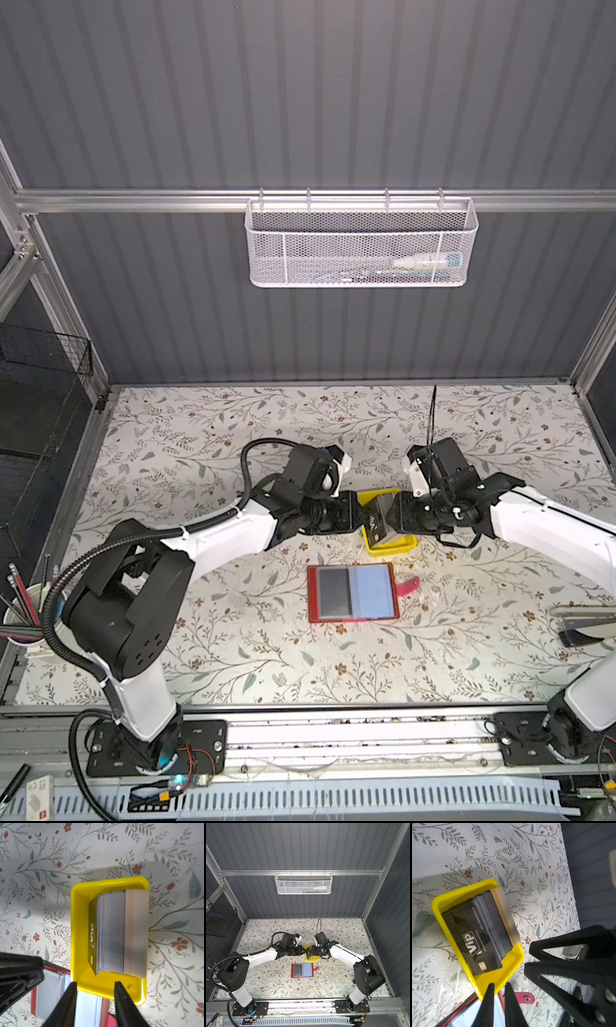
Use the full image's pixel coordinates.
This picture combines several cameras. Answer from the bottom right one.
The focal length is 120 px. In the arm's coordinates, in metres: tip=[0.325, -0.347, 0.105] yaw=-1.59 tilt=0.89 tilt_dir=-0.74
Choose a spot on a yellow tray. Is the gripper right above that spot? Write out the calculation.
Yellow tray: pixel (444, 903)
Where the gripper would land: (469, 977)
Error right in the picture ≈ -0.031 m
Error up in the picture ≈ 0.075 m
Picture right, in the arm's axes = (cos(yaw), sin(yaw)) = (cos(-1.59), sin(-1.59)) = (-0.019, -1.000)
Picture up, in the arm's axes = (-sin(yaw), cos(yaw)) = (1.000, -0.019)
Move = error right × picture right + error up × picture up = -0.031 × (-0.019, -1.000) + 0.075 × (1.000, -0.019) = (0.076, 0.030) m
Target = tip + move = (0.325, -0.347) + (0.076, 0.030) = (0.401, -0.317) m
Distance to move = √(0.076² + 0.030²) = 0.082 m
Lined up (within 0.02 m)? 0.082 ≥ 0.02, so no
